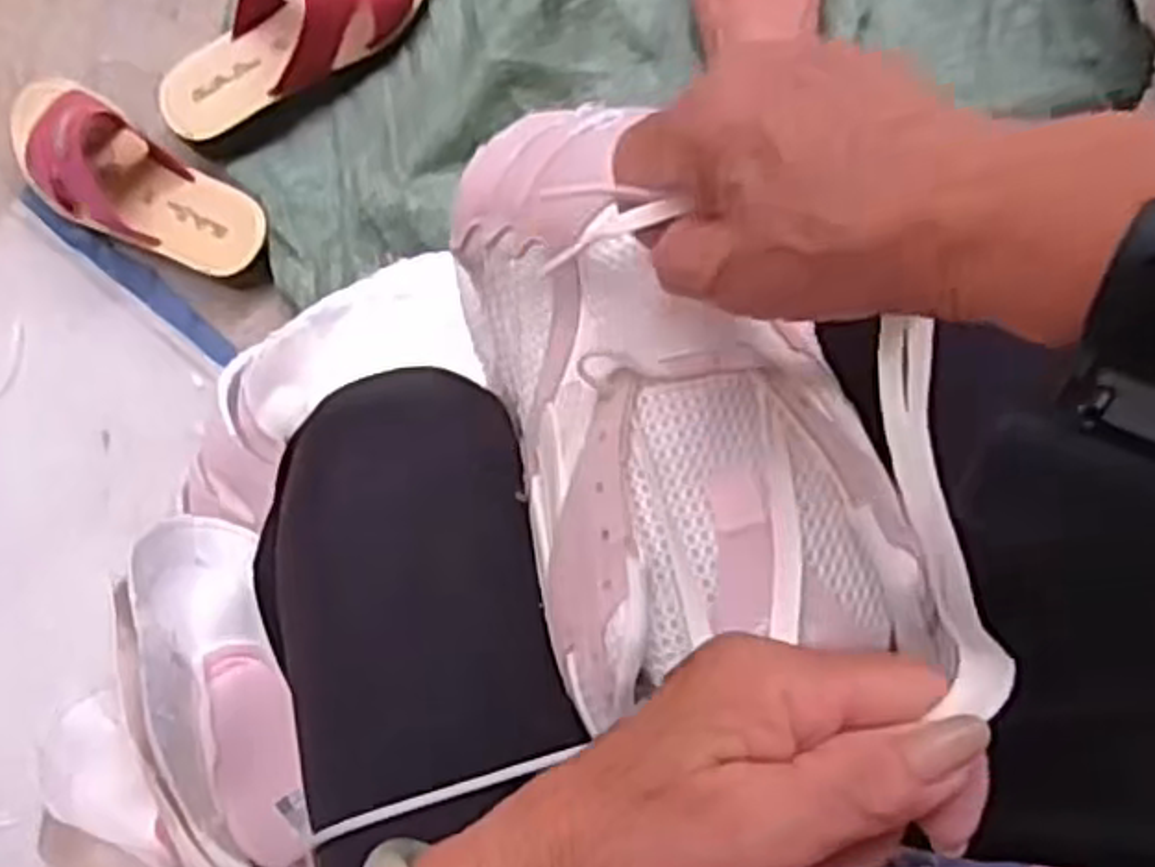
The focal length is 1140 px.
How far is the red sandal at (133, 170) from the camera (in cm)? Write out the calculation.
Endpoints: (12, 107), (252, 269)
Real span ≈ 20.9 cm
Span in the image = sqrt((252 - 12)^2 + (269 - 107)^2) = 290 px
Depth = focal length * real span / span in the image = 1140 * 20.9 / 290 = 82.2 cm
